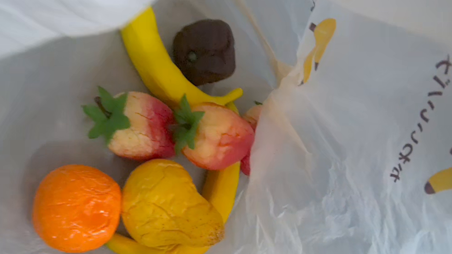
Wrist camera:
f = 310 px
Q1. If the dark brown fruit seen at (203, 41) were pushed straight away from the orange seen at (77, 204), which way would it move from the camera's view, left or right?
A1. Right.

Q2. A curtain drawn sideways across the camera's view hides the orange seen at (77, 204) sooner than the dark brown fruit seen at (203, 41). Was it drawn from the left or right?
A2. Left.

